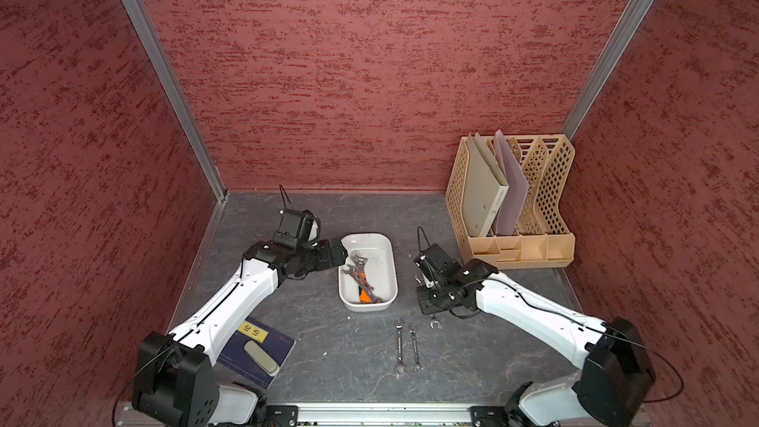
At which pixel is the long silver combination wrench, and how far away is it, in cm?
(399, 370), 83.1 cm
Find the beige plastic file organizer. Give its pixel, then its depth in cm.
(542, 236), 100.8 cm
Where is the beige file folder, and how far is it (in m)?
(485, 193), 0.865 m
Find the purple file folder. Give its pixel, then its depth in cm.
(508, 217), 100.8 cm
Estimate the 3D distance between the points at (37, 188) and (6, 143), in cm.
8.3
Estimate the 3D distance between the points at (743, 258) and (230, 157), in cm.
130.9
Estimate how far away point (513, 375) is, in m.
0.828
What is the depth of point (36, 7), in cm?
55.6
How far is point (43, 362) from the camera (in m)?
0.576
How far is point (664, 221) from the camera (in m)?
0.727
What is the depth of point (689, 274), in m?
0.671
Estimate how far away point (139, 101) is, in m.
0.818
